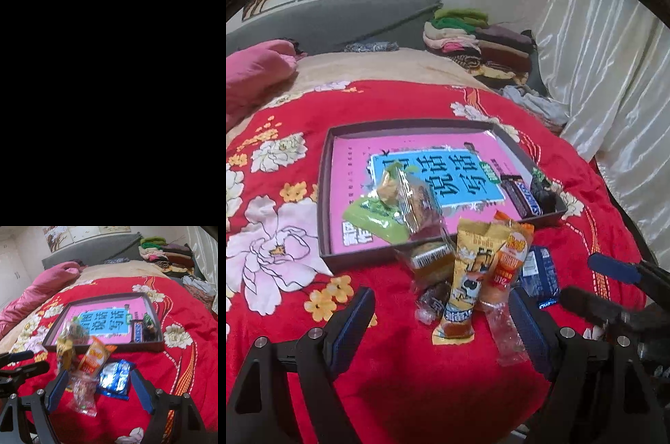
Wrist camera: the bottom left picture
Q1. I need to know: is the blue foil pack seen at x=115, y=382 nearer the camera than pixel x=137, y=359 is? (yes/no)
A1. yes

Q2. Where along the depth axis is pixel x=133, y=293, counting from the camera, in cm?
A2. 33.9 centimeters

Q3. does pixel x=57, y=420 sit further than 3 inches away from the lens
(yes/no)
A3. yes

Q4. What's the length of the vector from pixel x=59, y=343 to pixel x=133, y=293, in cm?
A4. 29.5 centimeters

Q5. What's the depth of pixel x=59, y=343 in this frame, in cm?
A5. 16.3 centimeters

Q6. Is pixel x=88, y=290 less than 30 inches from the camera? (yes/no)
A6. yes

